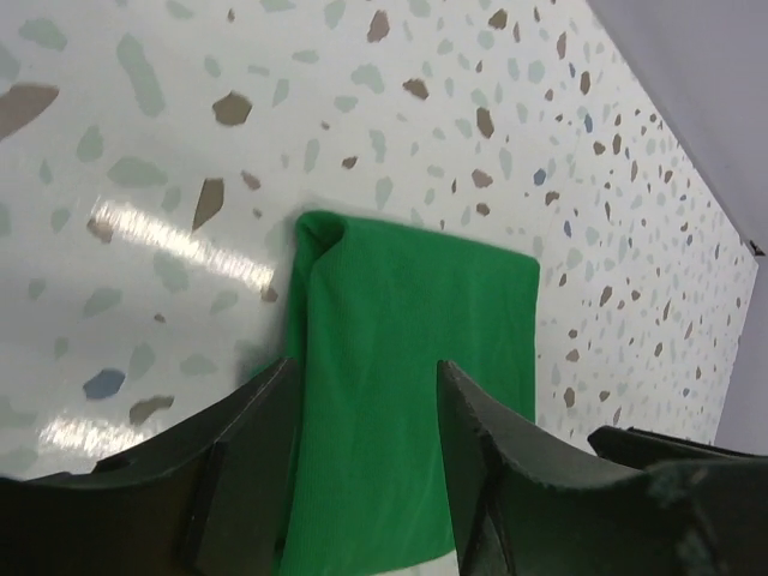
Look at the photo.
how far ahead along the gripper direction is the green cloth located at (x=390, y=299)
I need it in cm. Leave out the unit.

9.8

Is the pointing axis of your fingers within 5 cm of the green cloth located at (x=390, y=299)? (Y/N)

N.

